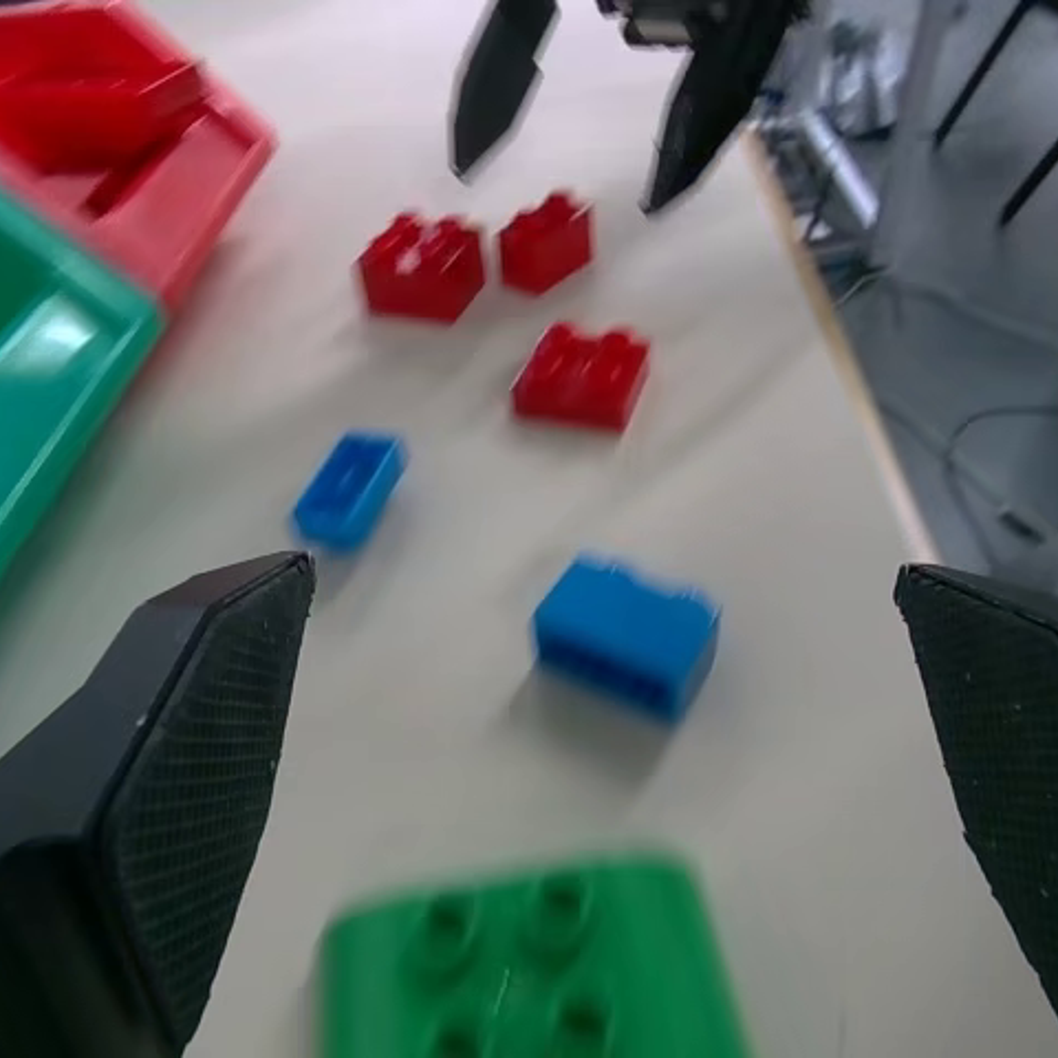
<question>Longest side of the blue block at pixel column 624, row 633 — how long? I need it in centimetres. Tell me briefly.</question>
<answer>Maybe 3 cm.</answer>
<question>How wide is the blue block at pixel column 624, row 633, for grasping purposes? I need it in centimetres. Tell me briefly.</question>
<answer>The blue block at pixel column 624, row 633: about 2 cm.</answer>
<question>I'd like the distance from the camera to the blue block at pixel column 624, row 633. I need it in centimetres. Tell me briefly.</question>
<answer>Somewhere near 17 cm.</answer>
